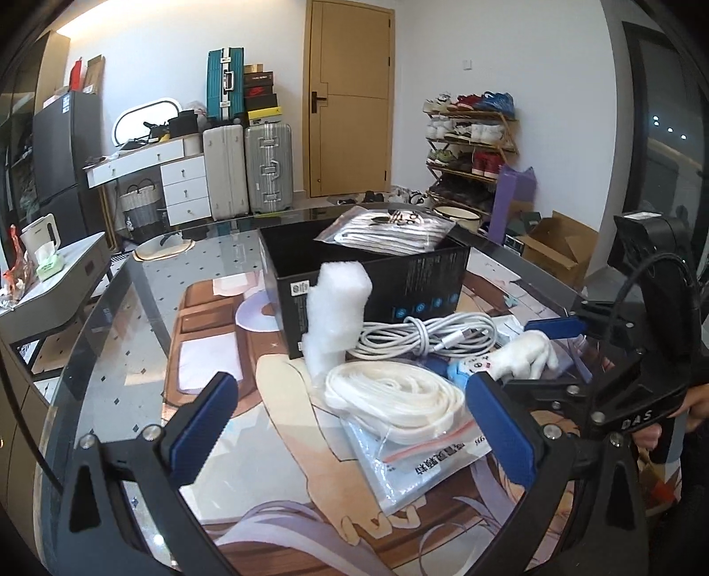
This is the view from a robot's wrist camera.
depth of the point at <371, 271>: 20.1 cm
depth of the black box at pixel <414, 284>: 22.7 cm
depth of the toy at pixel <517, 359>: 16.7 cm
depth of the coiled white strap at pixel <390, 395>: 13.6 cm
